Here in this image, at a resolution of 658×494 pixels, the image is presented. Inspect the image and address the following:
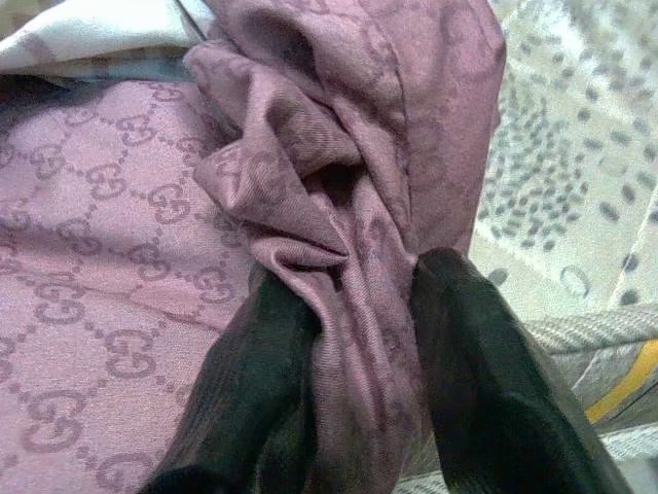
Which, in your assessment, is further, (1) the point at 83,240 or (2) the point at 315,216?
(1) the point at 83,240

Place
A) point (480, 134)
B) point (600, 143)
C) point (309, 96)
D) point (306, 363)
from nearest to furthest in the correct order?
1. point (306, 363)
2. point (309, 96)
3. point (480, 134)
4. point (600, 143)

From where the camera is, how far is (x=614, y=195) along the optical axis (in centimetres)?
16.4

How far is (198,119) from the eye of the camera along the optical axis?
0.400 ft

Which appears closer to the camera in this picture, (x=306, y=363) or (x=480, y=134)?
(x=306, y=363)

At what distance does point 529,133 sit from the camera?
17.5 cm

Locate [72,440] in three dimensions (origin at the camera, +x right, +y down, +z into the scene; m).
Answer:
(-0.046, 0.035, 0.076)

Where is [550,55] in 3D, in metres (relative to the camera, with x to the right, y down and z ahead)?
(0.110, -0.093, 0.205)

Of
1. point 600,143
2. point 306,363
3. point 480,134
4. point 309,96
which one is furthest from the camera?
point 600,143

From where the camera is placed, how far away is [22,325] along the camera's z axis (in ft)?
0.29

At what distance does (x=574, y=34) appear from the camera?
217 millimetres

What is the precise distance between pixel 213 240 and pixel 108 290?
0.03m

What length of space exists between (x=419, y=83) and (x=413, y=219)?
0.099 feet

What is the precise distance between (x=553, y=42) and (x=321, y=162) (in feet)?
0.62

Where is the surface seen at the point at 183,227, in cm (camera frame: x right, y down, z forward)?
(-3.7, -0.4, 10.9)

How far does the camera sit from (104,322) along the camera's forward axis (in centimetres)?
9.1

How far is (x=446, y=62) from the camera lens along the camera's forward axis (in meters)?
0.10

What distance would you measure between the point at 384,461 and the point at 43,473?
5.9cm

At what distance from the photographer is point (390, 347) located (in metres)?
0.08

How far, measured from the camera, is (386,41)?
0.289ft

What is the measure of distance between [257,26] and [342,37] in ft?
0.07

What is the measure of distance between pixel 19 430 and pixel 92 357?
0.02 m

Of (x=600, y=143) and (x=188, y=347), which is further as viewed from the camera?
(x=600, y=143)
